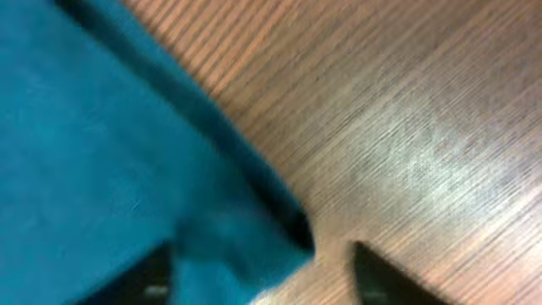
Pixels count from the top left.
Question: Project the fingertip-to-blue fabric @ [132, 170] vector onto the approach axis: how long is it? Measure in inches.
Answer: 0.5 inches

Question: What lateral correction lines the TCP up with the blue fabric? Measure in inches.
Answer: left: 1.9 inches

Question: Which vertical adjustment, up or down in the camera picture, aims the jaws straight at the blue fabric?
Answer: up

